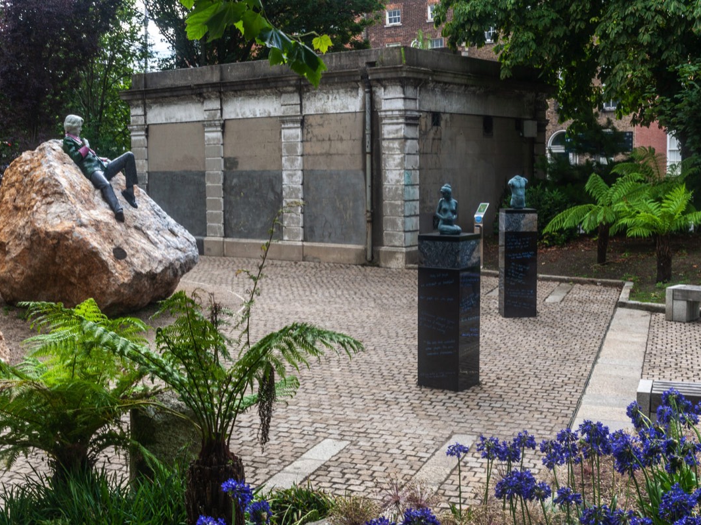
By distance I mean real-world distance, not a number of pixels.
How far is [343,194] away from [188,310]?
48.8ft

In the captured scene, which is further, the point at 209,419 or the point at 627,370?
the point at 627,370

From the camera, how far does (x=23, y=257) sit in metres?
12.0

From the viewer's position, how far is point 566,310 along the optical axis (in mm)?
13667

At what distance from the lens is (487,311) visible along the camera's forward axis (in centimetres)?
1369

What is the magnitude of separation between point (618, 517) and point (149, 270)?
9.66 meters

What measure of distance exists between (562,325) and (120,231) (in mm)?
6569

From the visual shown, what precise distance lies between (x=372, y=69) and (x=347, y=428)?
1231 cm

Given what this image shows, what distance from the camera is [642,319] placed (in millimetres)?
12844

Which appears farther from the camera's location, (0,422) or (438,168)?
(438,168)

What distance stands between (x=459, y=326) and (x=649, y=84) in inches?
521

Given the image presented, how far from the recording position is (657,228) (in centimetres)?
1476

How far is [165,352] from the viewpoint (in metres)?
4.99

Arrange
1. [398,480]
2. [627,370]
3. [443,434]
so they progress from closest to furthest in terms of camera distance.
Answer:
[398,480] → [443,434] → [627,370]

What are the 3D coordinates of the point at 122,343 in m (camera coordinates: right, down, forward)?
(-1.16, 0.41, 4.36)

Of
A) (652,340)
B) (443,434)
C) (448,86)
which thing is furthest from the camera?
(448,86)

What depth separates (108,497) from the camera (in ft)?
15.3

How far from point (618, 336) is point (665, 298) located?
2.20m

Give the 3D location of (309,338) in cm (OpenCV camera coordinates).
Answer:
(-22, 41, 467)

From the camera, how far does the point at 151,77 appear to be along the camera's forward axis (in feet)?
73.1

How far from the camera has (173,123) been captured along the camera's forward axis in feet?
73.1

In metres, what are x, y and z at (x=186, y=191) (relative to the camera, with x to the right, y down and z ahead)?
(-4.27, -1.84, 22.33)

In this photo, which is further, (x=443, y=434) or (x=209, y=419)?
(x=443, y=434)
